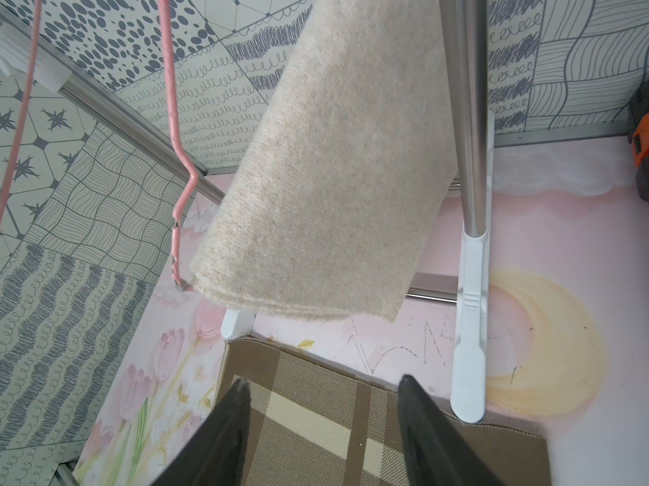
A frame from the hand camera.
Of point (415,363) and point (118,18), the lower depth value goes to point (415,363).
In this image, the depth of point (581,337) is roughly 30.0 centimetres.
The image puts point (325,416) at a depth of 38.1 centimetres.
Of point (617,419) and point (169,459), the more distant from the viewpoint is point (169,459).
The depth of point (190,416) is 49.2 centimetres.
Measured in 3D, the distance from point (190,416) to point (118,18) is 64.5 centimetres.
